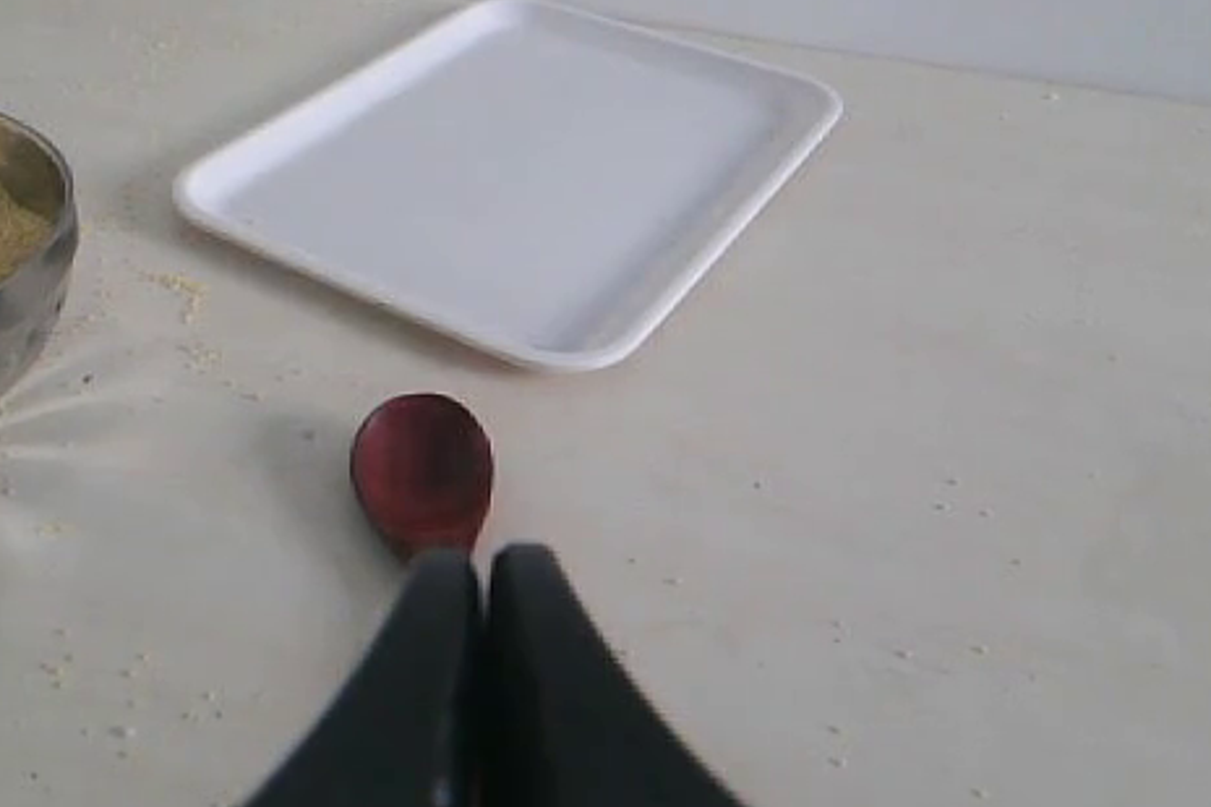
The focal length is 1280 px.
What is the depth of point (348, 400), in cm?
41.4
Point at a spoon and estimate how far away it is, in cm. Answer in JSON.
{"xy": [421, 466], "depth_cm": 37.5}
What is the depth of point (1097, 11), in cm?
61.8
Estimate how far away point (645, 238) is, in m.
0.50
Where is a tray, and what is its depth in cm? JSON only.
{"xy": [525, 181], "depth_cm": 53.2}
